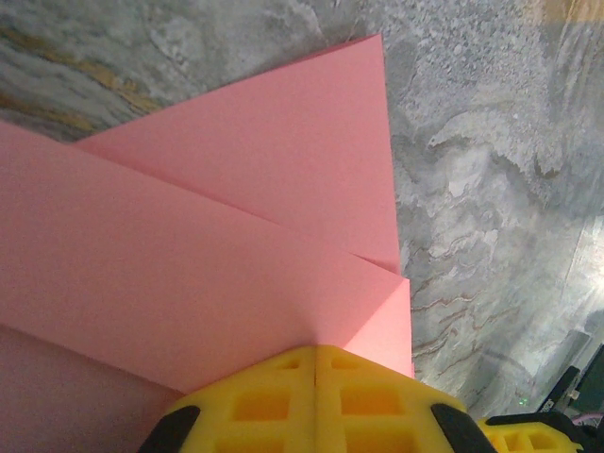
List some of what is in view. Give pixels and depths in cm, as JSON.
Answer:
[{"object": "paper plane", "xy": [236, 236], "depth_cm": 6.4}]

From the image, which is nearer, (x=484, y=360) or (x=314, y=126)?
(x=314, y=126)

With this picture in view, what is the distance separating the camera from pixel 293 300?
7.8 centimetres

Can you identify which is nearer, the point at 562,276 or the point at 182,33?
the point at 182,33

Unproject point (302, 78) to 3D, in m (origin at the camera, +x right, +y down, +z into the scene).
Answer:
(-0.001, -0.026, 0.065)

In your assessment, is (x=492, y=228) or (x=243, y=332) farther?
(x=492, y=228)

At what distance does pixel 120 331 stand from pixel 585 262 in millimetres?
345

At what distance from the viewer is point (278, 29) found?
0.198ft

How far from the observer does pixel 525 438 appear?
17.6 centimetres

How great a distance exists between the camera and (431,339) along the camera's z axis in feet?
0.460

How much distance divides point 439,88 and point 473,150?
0.031 meters

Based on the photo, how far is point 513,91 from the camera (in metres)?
0.121

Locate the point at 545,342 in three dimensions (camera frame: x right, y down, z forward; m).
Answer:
(0.186, 0.090, 0.286)

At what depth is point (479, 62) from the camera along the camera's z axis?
10.3 centimetres

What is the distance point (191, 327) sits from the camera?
6.4cm

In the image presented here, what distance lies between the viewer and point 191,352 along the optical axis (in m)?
0.065

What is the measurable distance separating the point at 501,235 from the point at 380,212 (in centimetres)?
9.2

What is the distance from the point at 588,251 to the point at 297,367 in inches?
11.96
